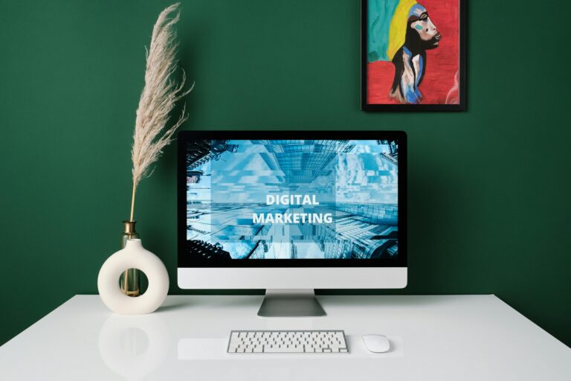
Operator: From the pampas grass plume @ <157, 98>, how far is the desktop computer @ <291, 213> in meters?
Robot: 0.54 m
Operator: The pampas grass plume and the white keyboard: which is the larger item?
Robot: the pampas grass plume
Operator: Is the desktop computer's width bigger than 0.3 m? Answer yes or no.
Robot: yes
